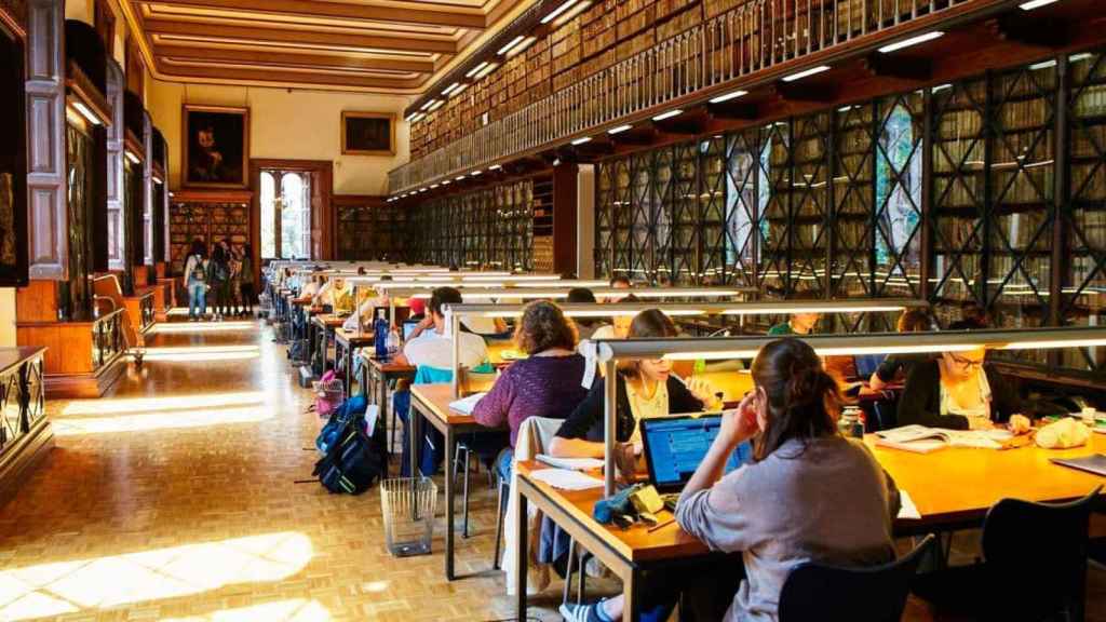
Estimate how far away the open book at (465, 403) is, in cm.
441.8
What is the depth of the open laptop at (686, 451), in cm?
295.5
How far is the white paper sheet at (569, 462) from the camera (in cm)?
329.5
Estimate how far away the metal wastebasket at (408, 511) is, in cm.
485.2
